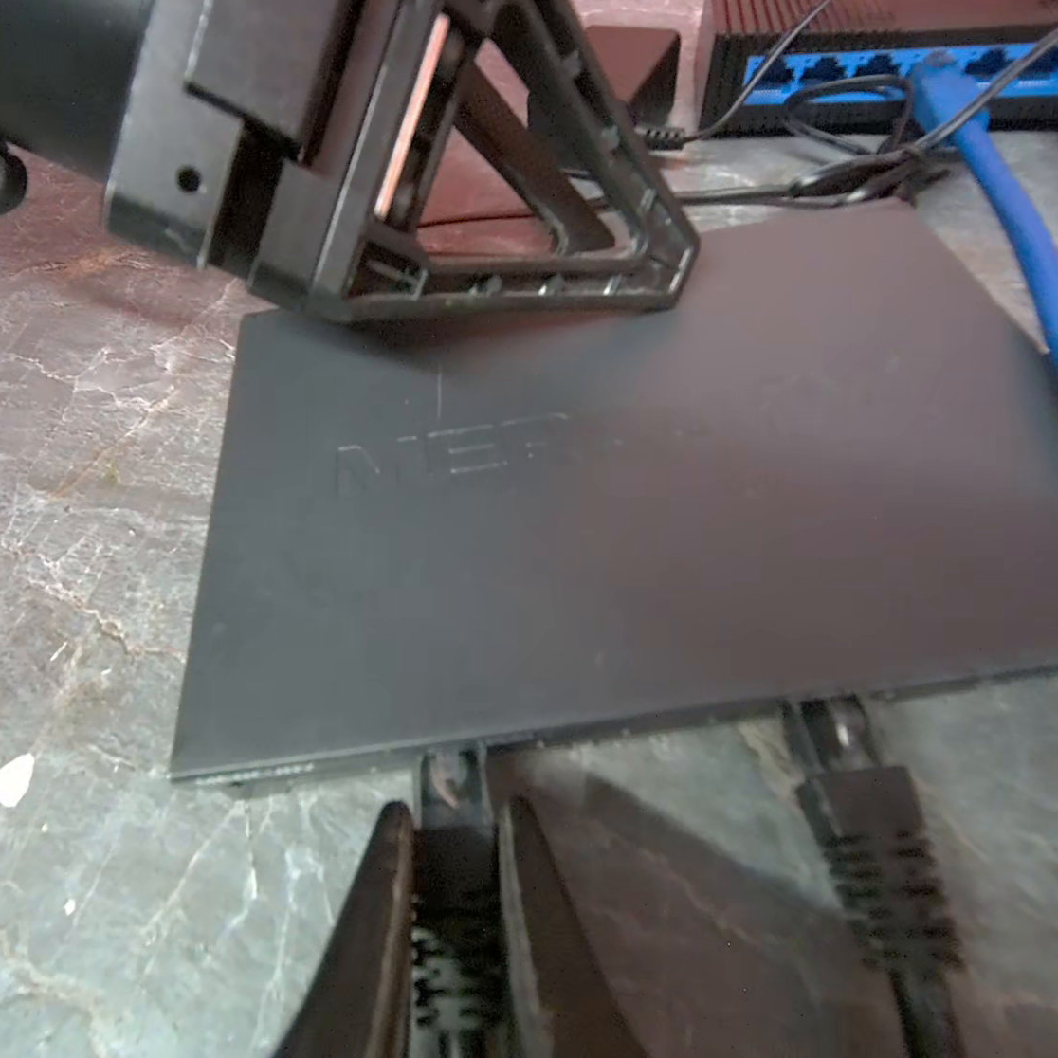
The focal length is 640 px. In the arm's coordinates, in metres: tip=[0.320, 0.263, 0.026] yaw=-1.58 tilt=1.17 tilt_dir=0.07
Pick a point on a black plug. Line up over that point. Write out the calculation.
Black plug: at (451, 866)
Spot straight below the gripper: (439, 837)
Error right in the picture ≈ 0.002 m
Error up in the picture ≈ -0.005 m
Picture right, in the arm's axes = (cos(yaw), sin(yaw)) = (cos(-1.58), sin(-1.58)) = (-0.009, -1.000)
Picture up, in the arm's axes = (-sin(yaw), cos(yaw)) = (1.000, -0.009)
Move = error right · picture right + error up · picture up = 0.002 · (-0.009, -1.000) + (-0.005) · (1.000, -0.009) = (-0.005, -0.002) m
Goal = tip + move = (0.320, 0.263) + (-0.005, -0.002) = (0.315, 0.261) m
Length of the move = √((-0.005)² + (-0.002)²) = 0.005 m
Lined up already (within 0.02 m)? 0.005 < 0.02, so yes
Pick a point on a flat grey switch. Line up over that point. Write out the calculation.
Flat grey switch: at (631, 530)
Spot straight below the gripper: (439, 837)
Error right in the picture ≈ 0.035 m
Error up in the picture ≈ 0.042 m
Picture right, in the arm's axes = (cos(yaw), sin(yaw)) = (cos(-1.58), sin(-1.58)) = (-0.009, -1.000)
Picture up, in the arm's axes = (-sin(yaw), cos(yaw)) = (1.000, -0.009)
Move = error right · picture right + error up · picture up = 0.035 · (-0.009, -1.000) + 0.042 · (1.000, -0.009) = (0.042, -0.035) m
Goal = tip + move = (0.320, 0.263) + (0.042, -0.035) = (0.362, 0.228) m
Length of the move = √(0.042² + (-0.035)²) = 0.055 m
Lined up already (within 0.02 m)? 0.055 ≥ 0.02, so no
